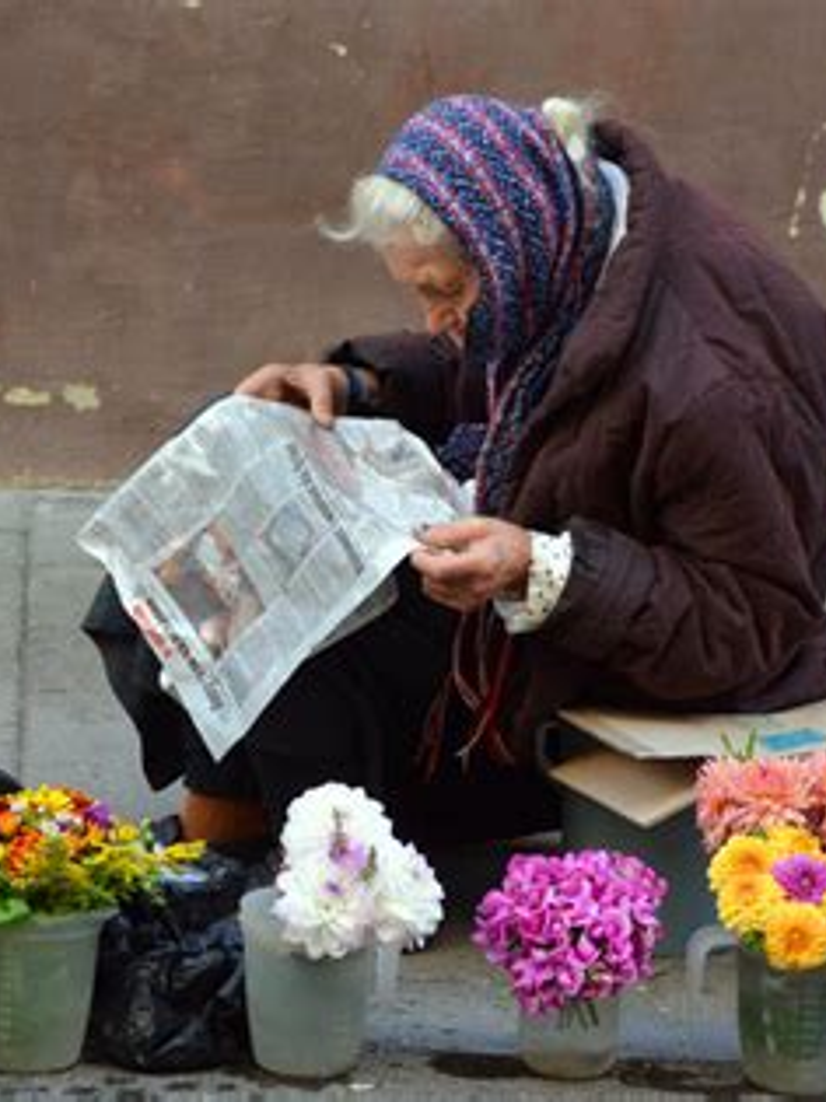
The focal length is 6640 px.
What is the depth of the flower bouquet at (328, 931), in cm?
806.2
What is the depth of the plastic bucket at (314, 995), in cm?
821.1
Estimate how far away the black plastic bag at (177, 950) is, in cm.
832.8
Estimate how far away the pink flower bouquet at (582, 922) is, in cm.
810.2
